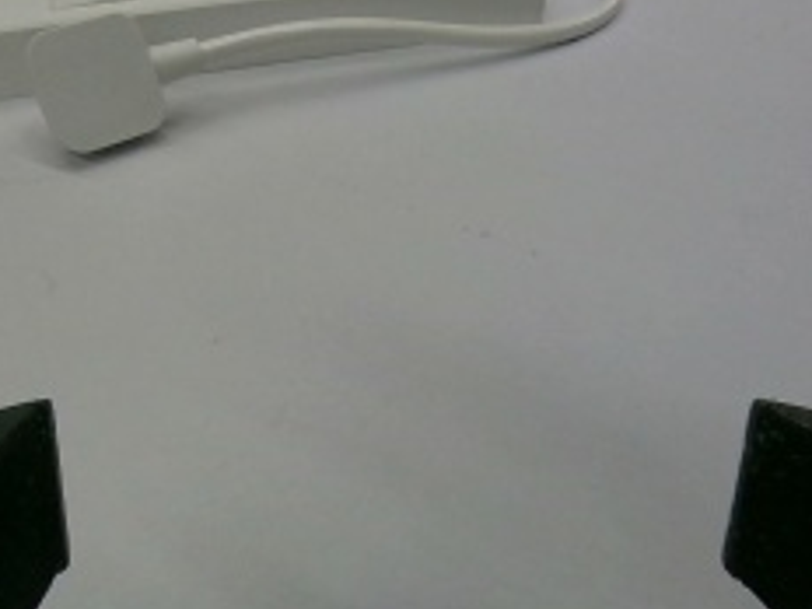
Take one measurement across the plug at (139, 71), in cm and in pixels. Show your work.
Actual size ~ 5.4 cm
Opposite edges: (40, 99), (206, 54)
Size in pixels = sqrt((206 - 40)**2 + (99 - 54)**2) = 172 px
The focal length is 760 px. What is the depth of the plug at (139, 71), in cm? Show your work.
Distance from the camera = focal length * actual size / size in pixels = 760 * 5.4 / 172 = 23.9 cm
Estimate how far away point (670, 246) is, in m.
0.20
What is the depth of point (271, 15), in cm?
26.7
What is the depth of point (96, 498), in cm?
15.7
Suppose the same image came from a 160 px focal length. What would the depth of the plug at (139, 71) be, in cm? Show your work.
Distance from the camera = focal length * actual size / size in pixels = 160 * 5.4 / 172 = 5.0 cm
